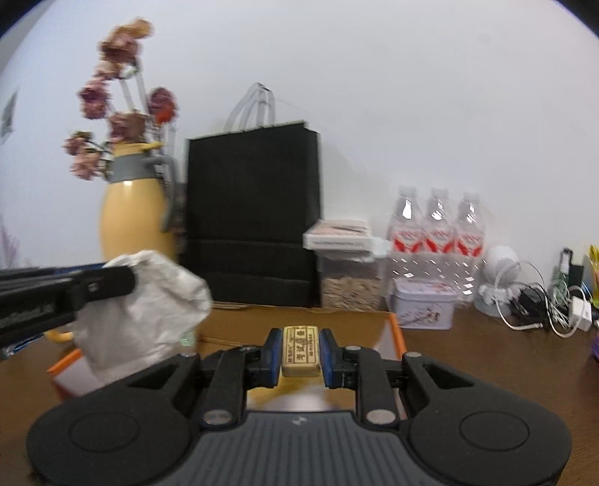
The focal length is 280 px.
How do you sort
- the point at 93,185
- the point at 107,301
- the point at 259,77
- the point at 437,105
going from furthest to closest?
the point at 93,185 > the point at 259,77 > the point at 437,105 > the point at 107,301

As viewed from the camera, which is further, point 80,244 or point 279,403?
point 80,244

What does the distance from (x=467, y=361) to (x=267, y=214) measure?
39.3 centimetres

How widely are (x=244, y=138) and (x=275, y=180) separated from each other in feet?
0.331

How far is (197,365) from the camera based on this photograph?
0.085m

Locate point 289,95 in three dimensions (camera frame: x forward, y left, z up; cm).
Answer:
(49.9, 2.2, 36.5)

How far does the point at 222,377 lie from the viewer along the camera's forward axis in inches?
2.94

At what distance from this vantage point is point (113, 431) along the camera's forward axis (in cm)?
4.3

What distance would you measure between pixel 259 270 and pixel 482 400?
461mm

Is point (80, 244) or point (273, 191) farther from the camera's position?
point (80, 244)

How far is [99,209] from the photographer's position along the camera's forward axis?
724 mm

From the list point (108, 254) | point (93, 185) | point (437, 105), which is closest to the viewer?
point (108, 254)

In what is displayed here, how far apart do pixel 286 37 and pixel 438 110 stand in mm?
362

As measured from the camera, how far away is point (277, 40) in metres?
0.459

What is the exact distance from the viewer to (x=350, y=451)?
46 mm

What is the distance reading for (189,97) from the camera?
1.797 feet

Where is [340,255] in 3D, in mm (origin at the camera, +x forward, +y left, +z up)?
(419, -61, 22)

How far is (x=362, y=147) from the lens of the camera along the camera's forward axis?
49.8 centimetres

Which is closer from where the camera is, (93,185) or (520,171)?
(520,171)

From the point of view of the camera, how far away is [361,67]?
442 millimetres

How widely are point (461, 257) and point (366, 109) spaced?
0.338m

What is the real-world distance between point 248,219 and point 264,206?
4.0 cm

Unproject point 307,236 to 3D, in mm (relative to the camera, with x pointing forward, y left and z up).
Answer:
(409, -11, 48)
